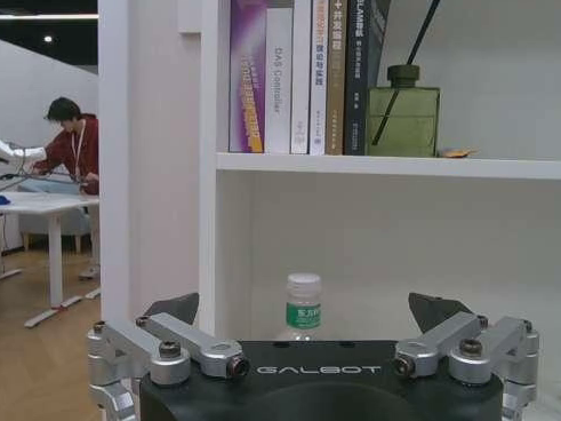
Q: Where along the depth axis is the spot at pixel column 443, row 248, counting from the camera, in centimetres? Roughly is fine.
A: 70
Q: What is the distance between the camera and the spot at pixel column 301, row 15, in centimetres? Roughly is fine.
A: 50
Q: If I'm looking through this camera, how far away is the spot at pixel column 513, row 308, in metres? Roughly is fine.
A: 0.70
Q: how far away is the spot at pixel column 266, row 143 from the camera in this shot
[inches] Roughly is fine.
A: 21
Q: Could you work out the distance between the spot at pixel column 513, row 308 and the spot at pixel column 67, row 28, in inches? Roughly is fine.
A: 233
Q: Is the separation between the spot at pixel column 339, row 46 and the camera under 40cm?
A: no
